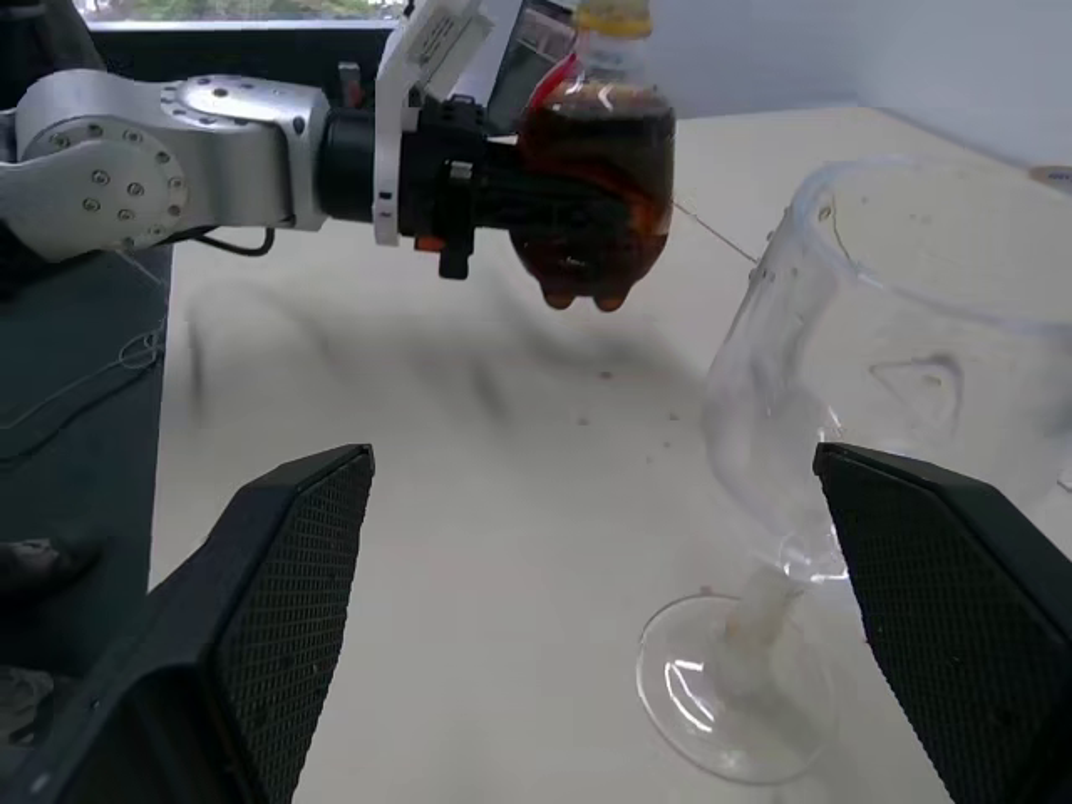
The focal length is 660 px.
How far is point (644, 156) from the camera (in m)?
0.270
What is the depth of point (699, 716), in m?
0.217
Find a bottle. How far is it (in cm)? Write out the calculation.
Position in the image: (597, 124)
Edges: (521, 151), (672, 157)
Span in pixels = sqrt((672 - 521)^2 + (157 - 151)^2) = 151 px
True span ≈ 6.3 cm
Distance = focal length * true span / span in pixels = 660 * 6.3 / 151 = 27.5 cm
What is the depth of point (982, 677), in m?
0.067
